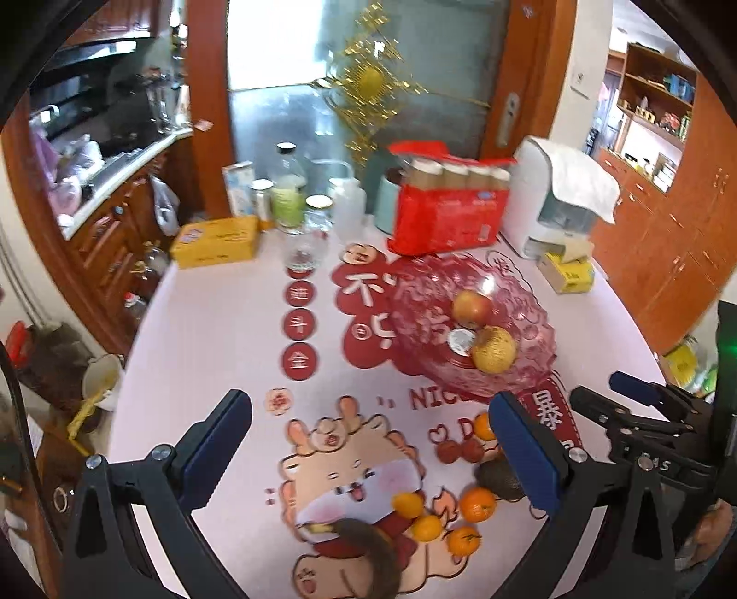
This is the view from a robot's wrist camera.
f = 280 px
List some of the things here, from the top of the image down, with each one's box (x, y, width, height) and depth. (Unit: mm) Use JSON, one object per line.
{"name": "red tissue roll package", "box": [388, 141, 127, 115], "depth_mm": 496}
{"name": "glass bottle", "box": [270, 142, 37, 86], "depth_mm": 507}
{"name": "glass jar", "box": [280, 195, 52, 77], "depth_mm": 515}
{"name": "yellow box", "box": [171, 215, 88, 54], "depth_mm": 489}
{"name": "yellow box", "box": [538, 253, 57, 41], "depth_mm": 528}
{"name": "pink glass fruit bowl", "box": [391, 255, 165, 146], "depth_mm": 467}
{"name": "red apple", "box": [452, 289, 41, 41], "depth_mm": 420}
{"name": "yellow pear", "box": [470, 326, 47, 48], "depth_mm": 362}
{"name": "orange tangerine", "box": [473, 411, 23, 30], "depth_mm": 323}
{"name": "orange tangerine", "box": [459, 487, 38, 36], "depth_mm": 248}
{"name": "orange tangerine", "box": [445, 527, 36, 30], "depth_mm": 221}

